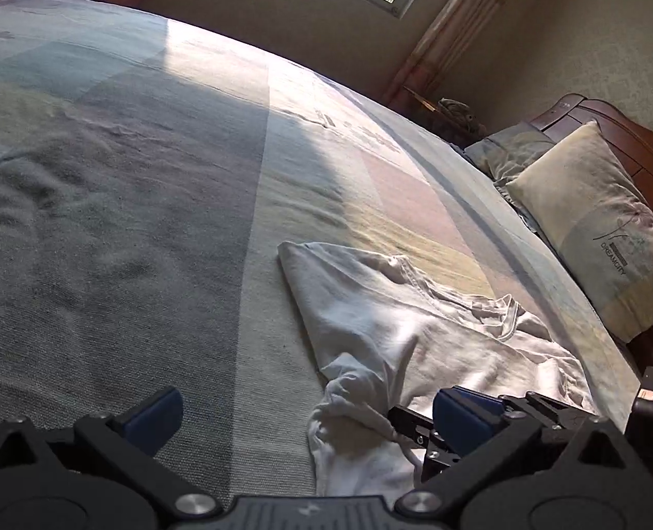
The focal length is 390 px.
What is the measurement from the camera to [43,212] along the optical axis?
0.725 ft

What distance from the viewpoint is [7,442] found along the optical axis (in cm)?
6.2

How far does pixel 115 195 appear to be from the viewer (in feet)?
0.906

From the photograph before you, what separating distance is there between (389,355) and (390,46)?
238.9 centimetres

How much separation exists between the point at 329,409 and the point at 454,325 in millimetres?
216

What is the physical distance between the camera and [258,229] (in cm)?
33.2

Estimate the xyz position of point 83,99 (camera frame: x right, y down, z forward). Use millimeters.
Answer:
(-283, -205, 360)

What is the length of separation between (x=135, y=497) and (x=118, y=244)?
0.221 meters

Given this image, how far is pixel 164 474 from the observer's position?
0.216 ft

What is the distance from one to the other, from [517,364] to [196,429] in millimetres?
372

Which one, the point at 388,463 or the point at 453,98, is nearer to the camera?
the point at 388,463

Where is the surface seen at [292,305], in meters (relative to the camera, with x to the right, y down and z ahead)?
(-0.025, 0.030, 0.283)

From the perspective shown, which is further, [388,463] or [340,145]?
[340,145]

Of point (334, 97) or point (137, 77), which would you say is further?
point (334, 97)

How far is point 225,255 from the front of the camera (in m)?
0.287

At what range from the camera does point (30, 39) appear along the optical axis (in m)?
0.436

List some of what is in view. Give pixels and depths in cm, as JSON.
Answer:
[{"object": "bed", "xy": [105, 209], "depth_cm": 25.6}, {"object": "pillow", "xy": [607, 240], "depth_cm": 84.4}]

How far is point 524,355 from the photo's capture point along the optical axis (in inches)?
16.81
